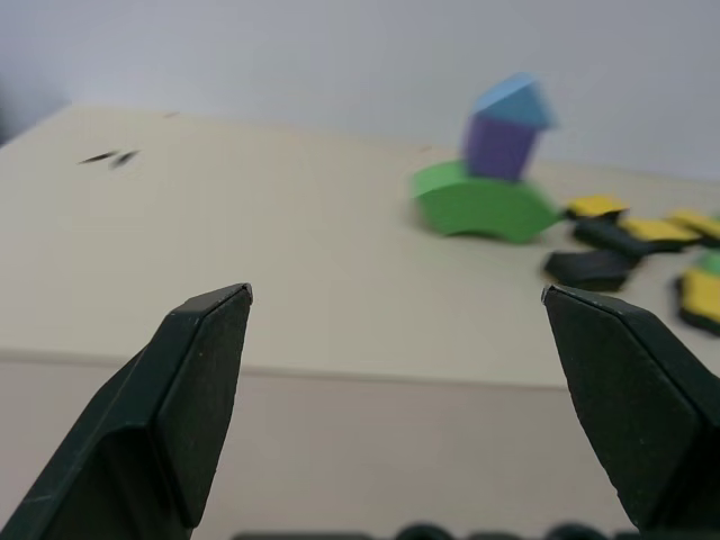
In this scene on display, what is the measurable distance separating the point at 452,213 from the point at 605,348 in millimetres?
313

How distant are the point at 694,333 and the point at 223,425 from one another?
14.67 inches

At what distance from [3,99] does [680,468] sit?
73.1 cm

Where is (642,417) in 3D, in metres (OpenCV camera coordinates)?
(0.045, 0.023, 0.070)

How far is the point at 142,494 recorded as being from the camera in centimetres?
6.2

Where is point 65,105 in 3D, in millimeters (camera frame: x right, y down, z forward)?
(-371, -210, 550)

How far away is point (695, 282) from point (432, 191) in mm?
226

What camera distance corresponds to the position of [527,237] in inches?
15.70

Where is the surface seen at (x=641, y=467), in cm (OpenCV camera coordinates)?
(4.5, 3.1, 7.0)

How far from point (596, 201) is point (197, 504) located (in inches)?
19.75

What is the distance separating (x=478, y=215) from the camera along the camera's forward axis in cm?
38.6

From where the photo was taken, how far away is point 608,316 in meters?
0.079

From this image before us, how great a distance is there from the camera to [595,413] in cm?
8.3

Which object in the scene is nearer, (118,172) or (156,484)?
(156,484)

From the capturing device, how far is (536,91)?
332 millimetres

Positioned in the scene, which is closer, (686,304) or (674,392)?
(674,392)

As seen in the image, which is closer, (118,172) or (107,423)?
(107,423)

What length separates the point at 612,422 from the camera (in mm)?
77

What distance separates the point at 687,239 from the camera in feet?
1.420

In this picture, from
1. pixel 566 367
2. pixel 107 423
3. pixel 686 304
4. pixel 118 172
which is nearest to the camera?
pixel 107 423

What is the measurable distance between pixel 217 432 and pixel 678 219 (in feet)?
1.758

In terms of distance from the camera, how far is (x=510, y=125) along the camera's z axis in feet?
1.135

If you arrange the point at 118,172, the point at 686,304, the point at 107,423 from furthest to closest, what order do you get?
the point at 118,172 → the point at 686,304 → the point at 107,423
